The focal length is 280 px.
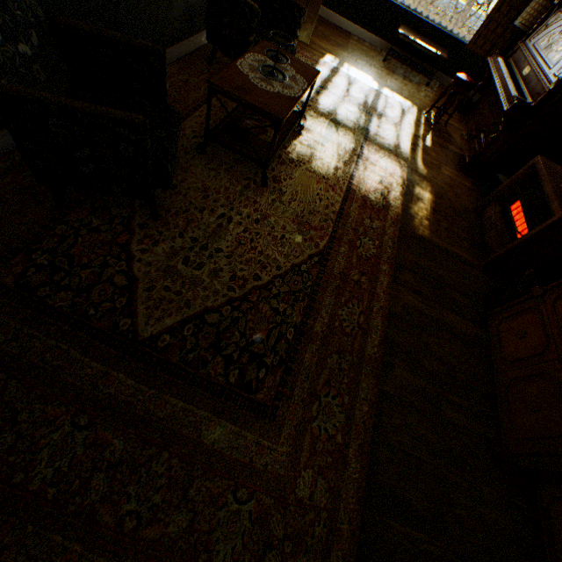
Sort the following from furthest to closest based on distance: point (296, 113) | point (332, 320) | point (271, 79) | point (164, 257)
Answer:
point (296, 113)
point (271, 79)
point (332, 320)
point (164, 257)

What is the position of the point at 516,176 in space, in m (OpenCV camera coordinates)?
(3.00, -1.33, 3.58)

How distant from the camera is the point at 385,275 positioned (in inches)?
111

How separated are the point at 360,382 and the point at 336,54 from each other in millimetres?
6327

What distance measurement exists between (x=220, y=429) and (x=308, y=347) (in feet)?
2.74

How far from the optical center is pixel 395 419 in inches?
83.4

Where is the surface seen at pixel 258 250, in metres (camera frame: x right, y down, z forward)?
(-0.20, -0.27, 2.48)

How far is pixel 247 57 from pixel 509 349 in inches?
144

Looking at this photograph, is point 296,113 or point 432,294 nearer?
point 432,294

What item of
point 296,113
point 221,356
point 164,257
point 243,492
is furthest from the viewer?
point 296,113

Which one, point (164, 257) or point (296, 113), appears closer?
point (164, 257)

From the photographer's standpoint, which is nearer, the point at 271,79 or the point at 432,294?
the point at 271,79

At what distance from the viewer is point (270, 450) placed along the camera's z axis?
1.74 m

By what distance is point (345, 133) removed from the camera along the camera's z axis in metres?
4.00

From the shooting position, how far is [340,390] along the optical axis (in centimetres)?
206

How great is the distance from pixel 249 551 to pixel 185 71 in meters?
4.70

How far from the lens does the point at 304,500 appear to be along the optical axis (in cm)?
165

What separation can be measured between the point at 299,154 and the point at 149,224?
2022 mm

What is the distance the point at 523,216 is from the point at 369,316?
2376 mm

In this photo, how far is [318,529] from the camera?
1605 mm

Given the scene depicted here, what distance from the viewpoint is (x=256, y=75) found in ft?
8.46

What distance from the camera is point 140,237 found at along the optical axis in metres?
2.18

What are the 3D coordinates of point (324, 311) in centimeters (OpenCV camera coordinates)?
(37, 26, 237)
